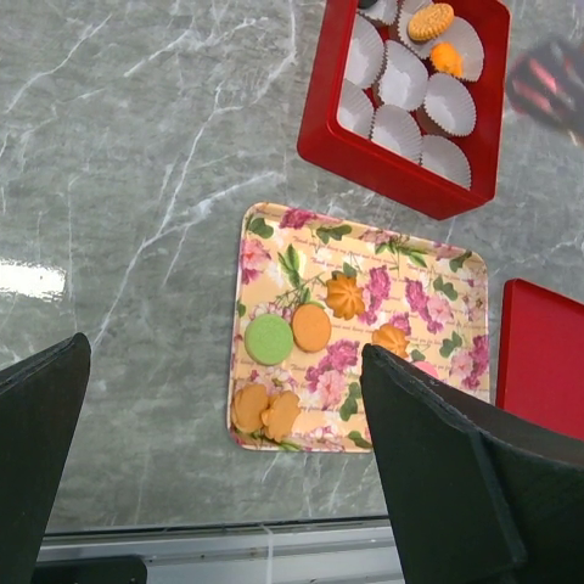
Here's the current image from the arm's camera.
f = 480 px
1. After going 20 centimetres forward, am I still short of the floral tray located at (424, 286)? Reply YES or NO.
YES
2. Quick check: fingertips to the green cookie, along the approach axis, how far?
15.6 centimetres or so.
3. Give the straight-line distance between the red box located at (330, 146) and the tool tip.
It measures 33.3 centimetres.
